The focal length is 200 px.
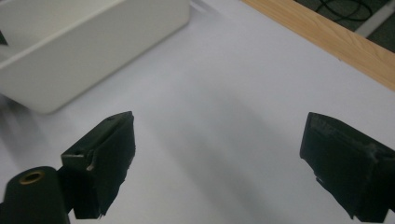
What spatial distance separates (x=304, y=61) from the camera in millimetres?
301

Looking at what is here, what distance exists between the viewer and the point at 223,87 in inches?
11.17

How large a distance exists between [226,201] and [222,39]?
0.237 m

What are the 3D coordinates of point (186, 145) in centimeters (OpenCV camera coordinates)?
(-1.3, 4.1, 24.8)

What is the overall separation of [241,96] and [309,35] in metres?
0.190

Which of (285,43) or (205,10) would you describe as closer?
(285,43)

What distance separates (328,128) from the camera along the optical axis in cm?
7.5

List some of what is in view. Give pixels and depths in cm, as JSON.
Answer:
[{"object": "bin", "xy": [93, 52], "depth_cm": 24.4}]

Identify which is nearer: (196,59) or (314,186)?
(314,186)

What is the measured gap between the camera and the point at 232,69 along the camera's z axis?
0.975ft

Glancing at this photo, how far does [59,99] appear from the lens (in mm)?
255

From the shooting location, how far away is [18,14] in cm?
24.5

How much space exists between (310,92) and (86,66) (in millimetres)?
297

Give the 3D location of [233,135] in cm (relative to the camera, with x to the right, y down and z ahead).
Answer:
(4.5, 3.0, 25.2)

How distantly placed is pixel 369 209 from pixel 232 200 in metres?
0.169

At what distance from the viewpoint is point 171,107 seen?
271 mm

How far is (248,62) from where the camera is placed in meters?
0.302

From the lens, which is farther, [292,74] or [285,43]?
[285,43]
